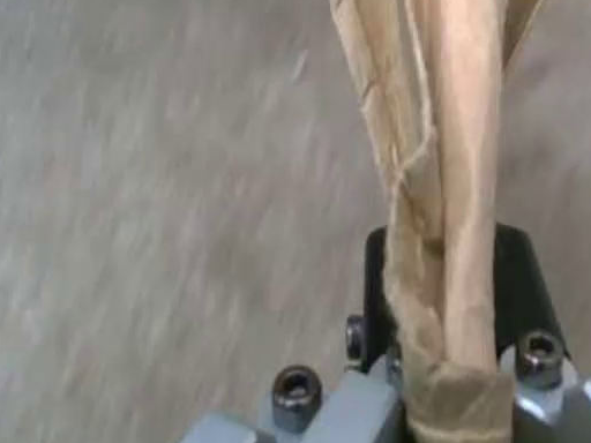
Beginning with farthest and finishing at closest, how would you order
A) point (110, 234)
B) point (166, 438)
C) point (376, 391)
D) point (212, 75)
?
point (212, 75), point (110, 234), point (166, 438), point (376, 391)

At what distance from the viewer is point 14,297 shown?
0.24 m

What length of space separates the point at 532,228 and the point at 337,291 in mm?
83

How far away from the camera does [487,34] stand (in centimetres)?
9.5

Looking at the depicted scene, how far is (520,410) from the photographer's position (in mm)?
87

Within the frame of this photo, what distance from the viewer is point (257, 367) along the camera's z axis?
0.675 ft

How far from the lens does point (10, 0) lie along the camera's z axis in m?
0.35

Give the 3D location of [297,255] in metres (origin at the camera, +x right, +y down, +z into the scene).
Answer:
(0.002, 0.010, 0.229)

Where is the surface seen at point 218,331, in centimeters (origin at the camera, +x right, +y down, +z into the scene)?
(-2.7, 3.1, 21.6)

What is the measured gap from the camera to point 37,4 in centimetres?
35.0

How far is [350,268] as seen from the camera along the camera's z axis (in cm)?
22.2

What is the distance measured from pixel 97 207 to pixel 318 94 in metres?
0.11

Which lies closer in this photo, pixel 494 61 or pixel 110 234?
pixel 494 61

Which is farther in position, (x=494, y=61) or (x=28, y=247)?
(x=28, y=247)

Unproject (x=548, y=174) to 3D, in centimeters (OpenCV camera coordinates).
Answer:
(11.2, -1.5, 23.5)

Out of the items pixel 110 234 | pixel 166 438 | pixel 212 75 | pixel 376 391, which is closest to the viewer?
pixel 376 391

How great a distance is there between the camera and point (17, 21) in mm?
343

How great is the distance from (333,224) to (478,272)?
0.475 feet

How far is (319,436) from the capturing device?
7.7cm

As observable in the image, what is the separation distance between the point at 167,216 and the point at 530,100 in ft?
0.57

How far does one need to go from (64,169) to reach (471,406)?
0.23 m

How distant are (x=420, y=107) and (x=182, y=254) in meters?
0.15
